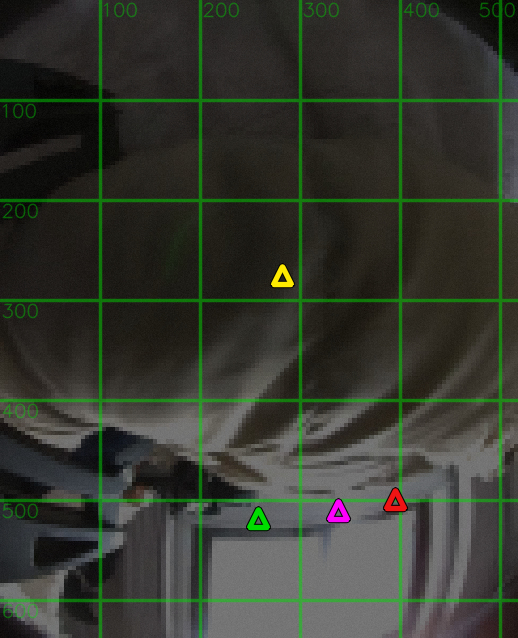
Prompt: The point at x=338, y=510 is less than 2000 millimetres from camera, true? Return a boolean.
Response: true

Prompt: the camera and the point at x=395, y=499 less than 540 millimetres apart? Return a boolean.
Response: false

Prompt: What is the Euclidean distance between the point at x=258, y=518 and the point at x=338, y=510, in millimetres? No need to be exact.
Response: 394

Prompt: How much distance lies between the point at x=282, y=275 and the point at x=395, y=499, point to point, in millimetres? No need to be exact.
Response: 1455

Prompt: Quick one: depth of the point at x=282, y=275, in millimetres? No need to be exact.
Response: 46

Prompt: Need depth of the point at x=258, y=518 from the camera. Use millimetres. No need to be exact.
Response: 912

